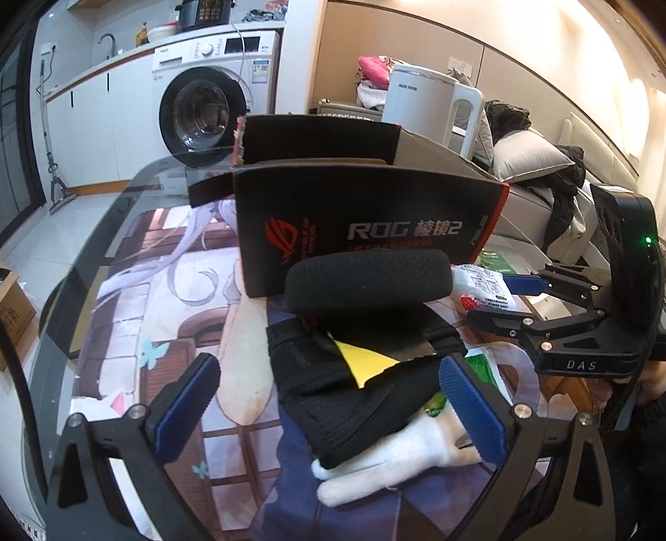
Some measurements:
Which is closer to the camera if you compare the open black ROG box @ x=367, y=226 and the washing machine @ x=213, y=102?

open black ROG box

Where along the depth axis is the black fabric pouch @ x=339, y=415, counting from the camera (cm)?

10.8

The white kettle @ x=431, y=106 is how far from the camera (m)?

0.376

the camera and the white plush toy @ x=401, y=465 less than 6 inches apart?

yes

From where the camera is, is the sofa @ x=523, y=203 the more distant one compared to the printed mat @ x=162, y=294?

yes

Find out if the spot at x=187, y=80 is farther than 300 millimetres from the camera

yes

